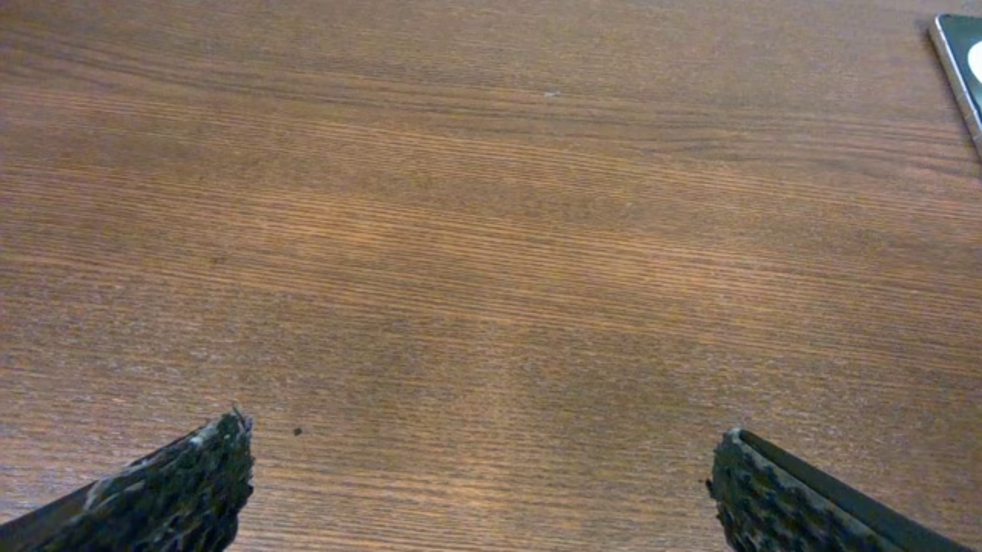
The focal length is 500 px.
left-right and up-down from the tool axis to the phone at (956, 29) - 0.279 m to the right, then 0.074 m up.
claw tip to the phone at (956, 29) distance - 0.389 m.
